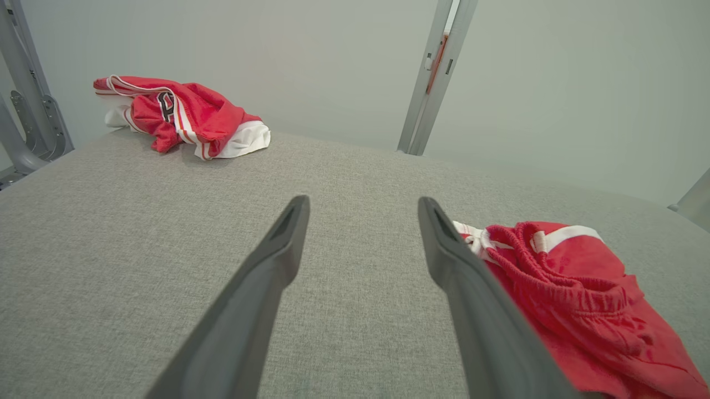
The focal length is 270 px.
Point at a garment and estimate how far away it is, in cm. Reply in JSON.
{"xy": [181, 112], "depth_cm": 32.0}
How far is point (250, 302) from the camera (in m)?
0.063
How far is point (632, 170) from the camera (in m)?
0.789
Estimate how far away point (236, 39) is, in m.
0.632
